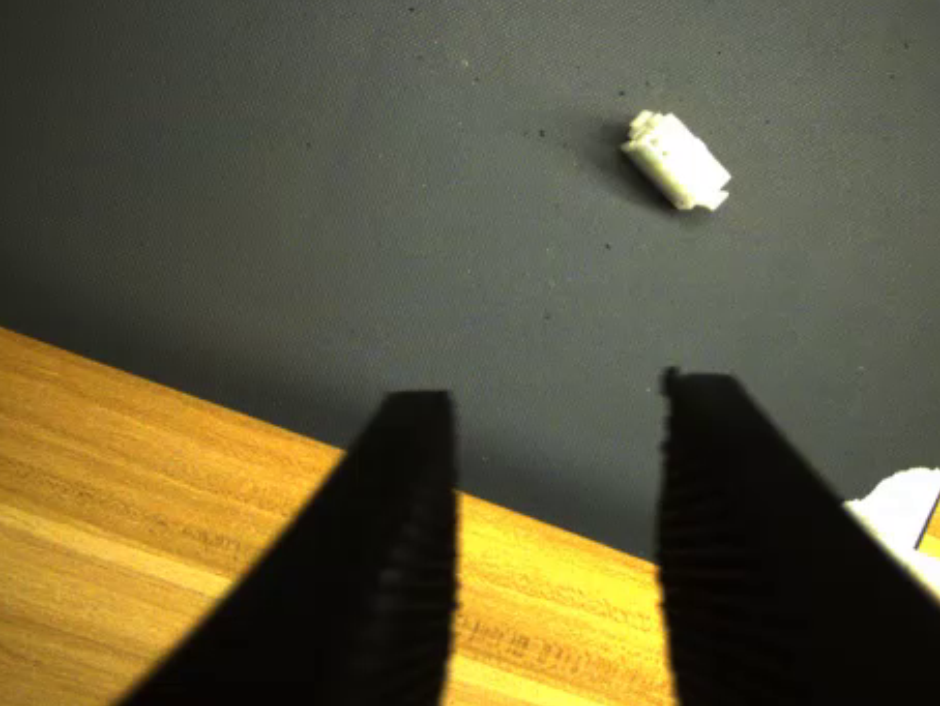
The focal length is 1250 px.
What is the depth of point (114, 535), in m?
0.272
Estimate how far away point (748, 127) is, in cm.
27.8
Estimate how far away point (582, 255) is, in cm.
27.6
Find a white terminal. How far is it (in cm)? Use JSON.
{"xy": [673, 158], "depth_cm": 26.2}
